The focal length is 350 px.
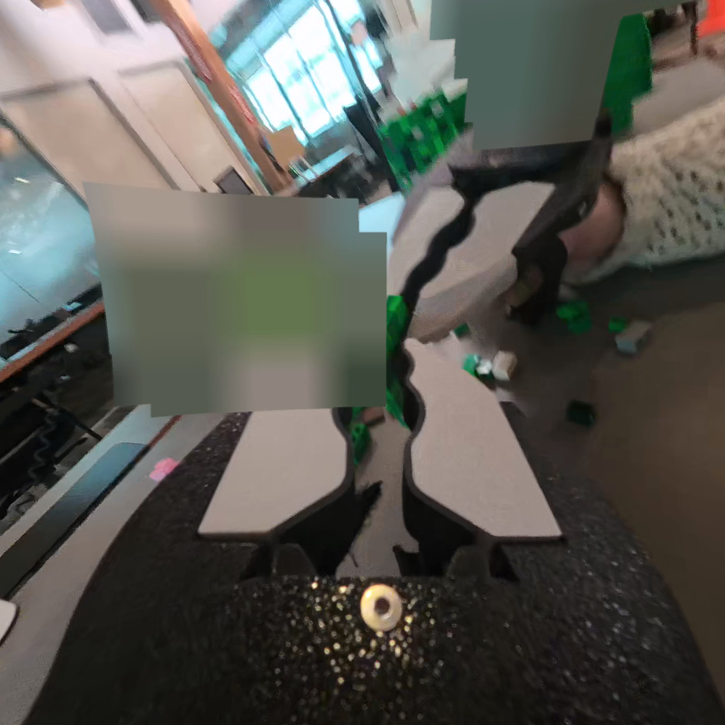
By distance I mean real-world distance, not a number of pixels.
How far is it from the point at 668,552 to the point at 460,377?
10.1cm

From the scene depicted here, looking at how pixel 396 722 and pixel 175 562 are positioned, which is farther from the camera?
pixel 175 562

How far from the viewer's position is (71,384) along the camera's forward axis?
11.104 ft

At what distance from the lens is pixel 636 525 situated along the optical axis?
126 millimetres

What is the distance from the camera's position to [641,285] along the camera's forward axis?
0.707 ft

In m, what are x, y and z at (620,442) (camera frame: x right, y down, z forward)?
(0.118, 0.036, 0.152)

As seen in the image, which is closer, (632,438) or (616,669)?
(616,669)

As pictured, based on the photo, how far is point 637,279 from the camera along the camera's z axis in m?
0.221

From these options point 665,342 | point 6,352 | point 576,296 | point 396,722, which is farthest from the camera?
point 6,352

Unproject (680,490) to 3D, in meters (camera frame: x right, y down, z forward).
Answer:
(0.123, 0.050, 0.127)

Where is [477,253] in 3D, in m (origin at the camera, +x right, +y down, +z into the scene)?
(0.049, -0.046, 0.144)

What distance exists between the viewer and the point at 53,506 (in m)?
0.426

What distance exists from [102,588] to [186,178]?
5112mm

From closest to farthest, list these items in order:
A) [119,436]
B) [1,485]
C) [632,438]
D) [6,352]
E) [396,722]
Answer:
[396,722] → [632,438] → [119,436] → [1,485] → [6,352]

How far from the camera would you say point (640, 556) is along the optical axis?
5.7cm

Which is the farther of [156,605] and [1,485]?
[1,485]

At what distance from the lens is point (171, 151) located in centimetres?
412.6

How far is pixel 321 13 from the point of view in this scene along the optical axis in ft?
14.725

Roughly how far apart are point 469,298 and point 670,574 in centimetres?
11.9

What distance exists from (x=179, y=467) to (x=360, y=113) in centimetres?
226.9

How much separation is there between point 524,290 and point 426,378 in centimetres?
9.9

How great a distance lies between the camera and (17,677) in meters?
0.236

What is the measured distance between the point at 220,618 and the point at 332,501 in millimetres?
27
